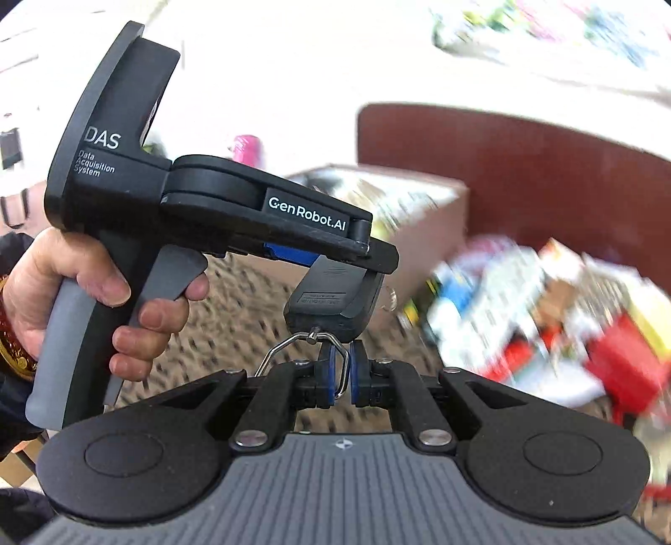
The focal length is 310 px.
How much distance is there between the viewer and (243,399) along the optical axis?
0.266 ft

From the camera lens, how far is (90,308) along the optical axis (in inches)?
4.17

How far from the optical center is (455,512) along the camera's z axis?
36mm

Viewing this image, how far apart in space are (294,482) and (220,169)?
0.094m

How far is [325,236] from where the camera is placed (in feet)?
0.407

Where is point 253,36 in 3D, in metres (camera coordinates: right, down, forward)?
(-0.230, -0.597, 0.607)

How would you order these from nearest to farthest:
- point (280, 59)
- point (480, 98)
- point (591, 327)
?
point (591, 327) < point (480, 98) < point (280, 59)

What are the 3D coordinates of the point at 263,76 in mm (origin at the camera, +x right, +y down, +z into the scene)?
(-199, -483, 652)

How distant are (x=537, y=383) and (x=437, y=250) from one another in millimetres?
225

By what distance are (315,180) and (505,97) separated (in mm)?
369

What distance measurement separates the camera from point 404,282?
36.3 cm

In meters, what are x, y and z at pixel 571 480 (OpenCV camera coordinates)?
(0.040, 0.037, 0.035)

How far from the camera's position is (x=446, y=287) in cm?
38.6

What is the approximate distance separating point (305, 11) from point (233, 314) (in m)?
0.632

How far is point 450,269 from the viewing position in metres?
0.443

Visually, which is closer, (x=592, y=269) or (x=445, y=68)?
(x=592, y=269)

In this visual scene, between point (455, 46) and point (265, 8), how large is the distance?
50.7 centimetres

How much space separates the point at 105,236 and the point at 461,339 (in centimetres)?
31.0

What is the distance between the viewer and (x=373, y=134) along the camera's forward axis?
0.548 m

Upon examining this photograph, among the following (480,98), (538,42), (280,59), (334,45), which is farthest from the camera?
(280,59)

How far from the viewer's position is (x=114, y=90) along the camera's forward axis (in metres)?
0.080

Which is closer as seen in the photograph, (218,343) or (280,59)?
(218,343)

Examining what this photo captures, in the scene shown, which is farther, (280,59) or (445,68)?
(280,59)
